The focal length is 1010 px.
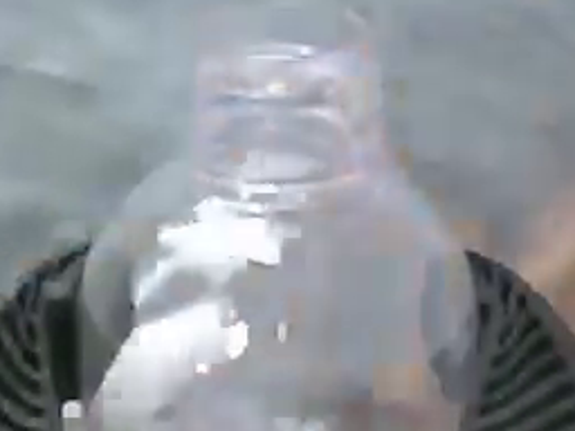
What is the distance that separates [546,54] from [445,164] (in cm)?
4.6

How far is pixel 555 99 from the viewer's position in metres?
0.27

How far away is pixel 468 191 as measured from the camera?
0.850 ft

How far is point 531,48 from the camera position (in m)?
0.27

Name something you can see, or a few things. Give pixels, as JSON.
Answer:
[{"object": "clear bottle", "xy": [268, 362]}]

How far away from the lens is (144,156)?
249mm

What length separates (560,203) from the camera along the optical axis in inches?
10.34

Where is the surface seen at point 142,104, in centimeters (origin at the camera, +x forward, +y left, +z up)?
(25.2, 3.6, 2.8)

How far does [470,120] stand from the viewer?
0.869 feet

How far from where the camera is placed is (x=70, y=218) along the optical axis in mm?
243

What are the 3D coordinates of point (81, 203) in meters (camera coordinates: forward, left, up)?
(0.244, 0.049, 0.003)

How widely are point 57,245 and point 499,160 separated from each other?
113 mm

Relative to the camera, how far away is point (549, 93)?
0.27 m
